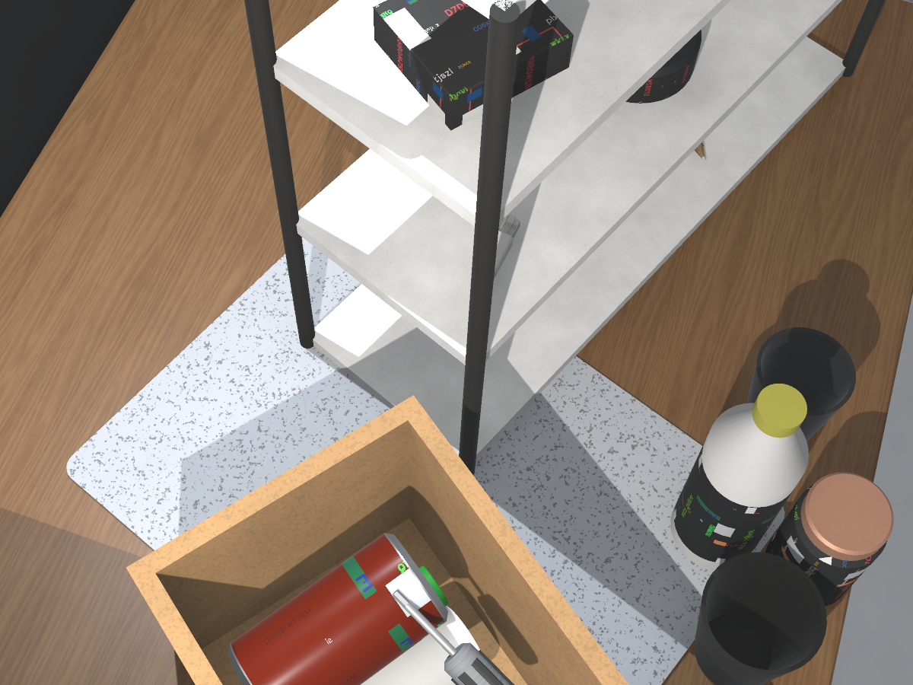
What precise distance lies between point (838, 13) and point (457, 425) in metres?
0.552

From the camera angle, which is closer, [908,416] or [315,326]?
[315,326]

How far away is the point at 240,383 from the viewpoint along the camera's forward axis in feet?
3.324

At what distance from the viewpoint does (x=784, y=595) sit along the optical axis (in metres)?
0.886

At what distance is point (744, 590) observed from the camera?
2.961 feet

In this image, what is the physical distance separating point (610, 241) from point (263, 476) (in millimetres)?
337

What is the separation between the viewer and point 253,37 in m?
0.718

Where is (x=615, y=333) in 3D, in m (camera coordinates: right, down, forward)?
(0.126, -0.007, 1.046)

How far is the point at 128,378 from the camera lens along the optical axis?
101.5 cm

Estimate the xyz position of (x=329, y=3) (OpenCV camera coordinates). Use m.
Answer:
(-0.116, -0.309, 1.203)

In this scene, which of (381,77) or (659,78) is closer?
(381,77)

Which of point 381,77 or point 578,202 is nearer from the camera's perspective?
point 381,77

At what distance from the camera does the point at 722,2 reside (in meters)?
0.776

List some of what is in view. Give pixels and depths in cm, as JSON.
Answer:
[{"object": "cup", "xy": [758, 620], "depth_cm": 92.7}, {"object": "bottle", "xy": [742, 477], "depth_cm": 82.3}]

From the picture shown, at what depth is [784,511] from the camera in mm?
975

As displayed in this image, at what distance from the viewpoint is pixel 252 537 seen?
2.659 feet

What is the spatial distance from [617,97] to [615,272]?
333mm

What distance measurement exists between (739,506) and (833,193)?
380 mm
